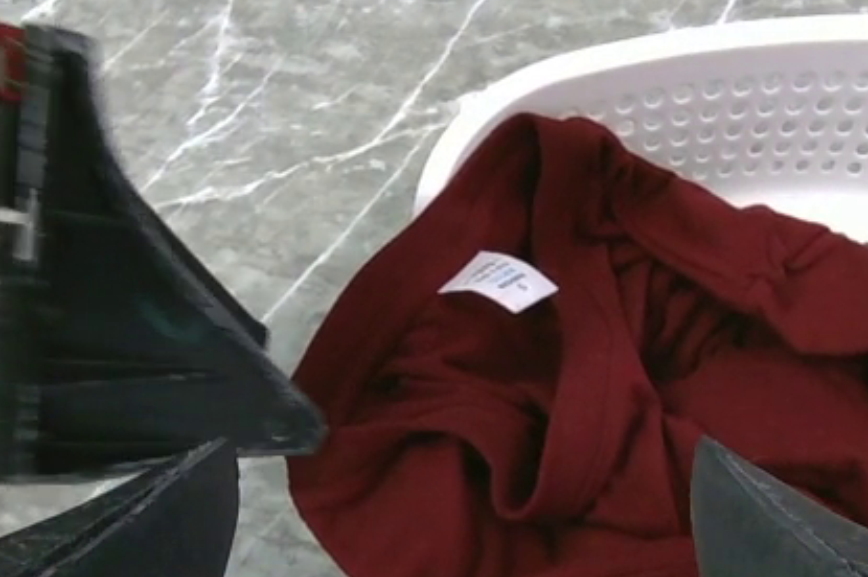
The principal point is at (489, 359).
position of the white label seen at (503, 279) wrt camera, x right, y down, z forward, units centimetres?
0.5, -2.7, 27.8
